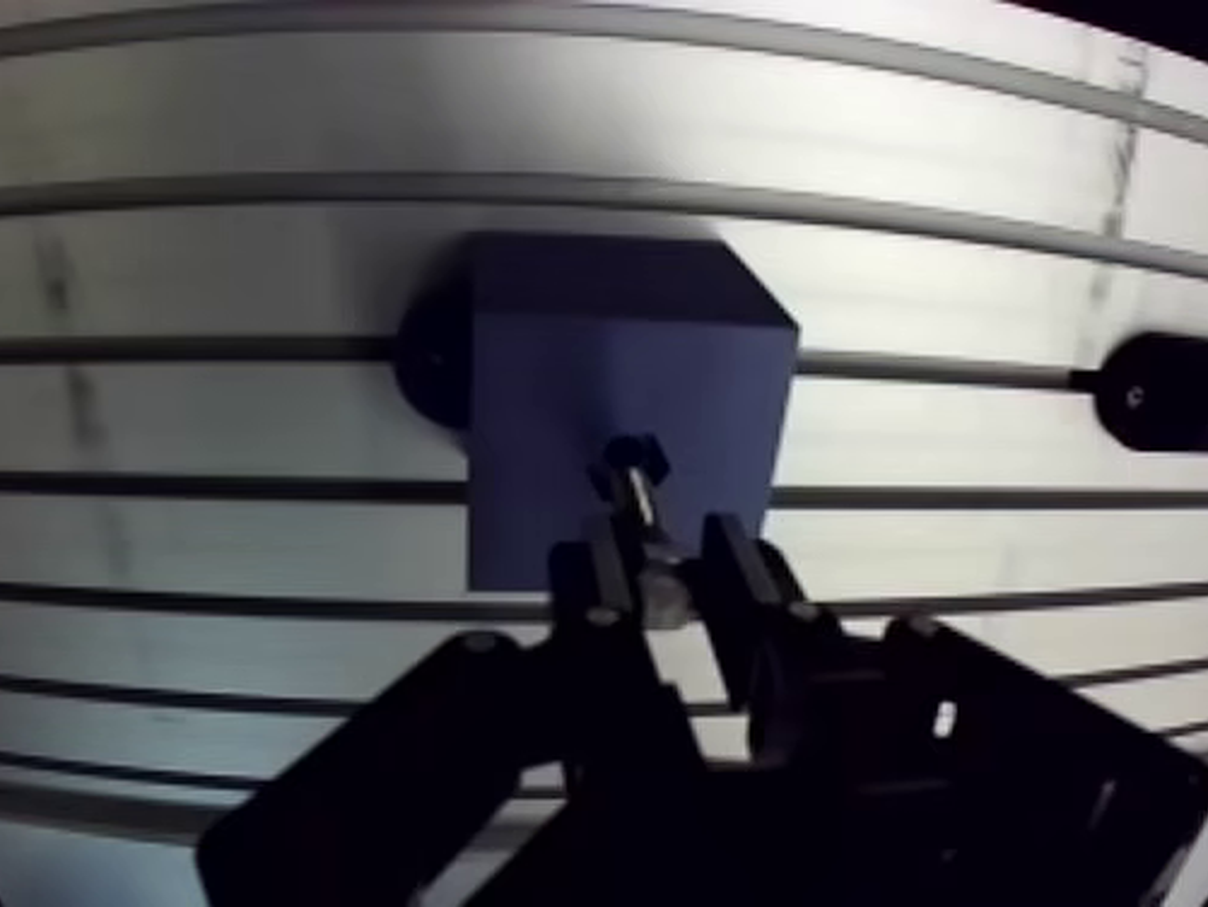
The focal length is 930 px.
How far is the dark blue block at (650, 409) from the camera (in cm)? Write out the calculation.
True size ≈ 7.3 cm
Endpoints: (474, 413), (785, 406)
Apparent size = sqrt((785 - 474)^2 + (413 - 406)^2) = 311 px
Depth = focal length * true size / apparent size = 930 * 7.3 / 311 = 21.8 cm
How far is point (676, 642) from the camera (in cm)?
33.8
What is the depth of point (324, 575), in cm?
31.7
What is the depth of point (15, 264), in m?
0.258
